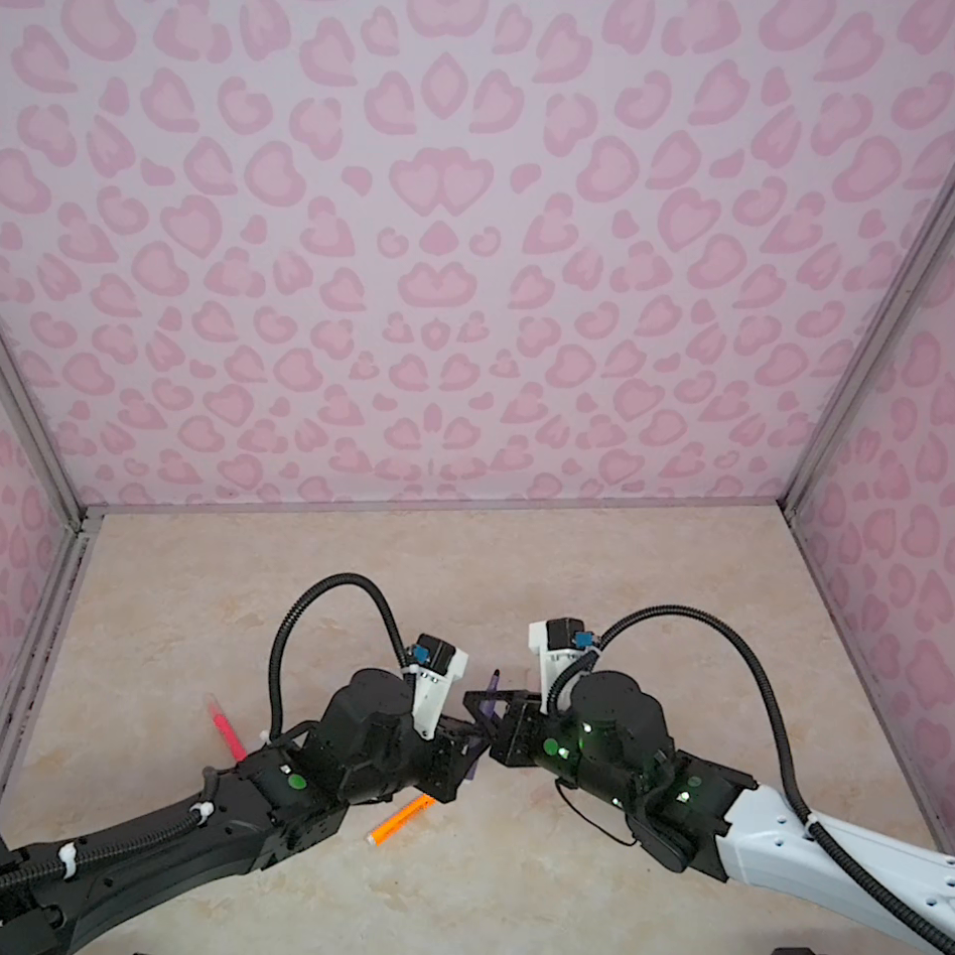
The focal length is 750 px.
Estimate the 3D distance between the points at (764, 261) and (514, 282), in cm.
31.4
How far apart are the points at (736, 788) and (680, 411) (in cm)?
70.5
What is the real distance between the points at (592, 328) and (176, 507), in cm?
71.2
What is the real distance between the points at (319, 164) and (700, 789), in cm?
77.3
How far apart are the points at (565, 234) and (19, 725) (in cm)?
95.5
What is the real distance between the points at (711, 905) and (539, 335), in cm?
74.1
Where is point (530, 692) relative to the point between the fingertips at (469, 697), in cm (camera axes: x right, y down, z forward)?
5.0, -1.7, -7.5
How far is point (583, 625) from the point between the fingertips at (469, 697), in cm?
14.7
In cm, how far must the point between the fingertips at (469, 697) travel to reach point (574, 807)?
15.8
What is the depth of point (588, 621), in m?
0.729
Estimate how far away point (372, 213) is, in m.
0.915
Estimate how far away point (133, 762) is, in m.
0.955
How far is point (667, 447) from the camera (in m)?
1.183
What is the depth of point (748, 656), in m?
0.677
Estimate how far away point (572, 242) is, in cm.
94.1
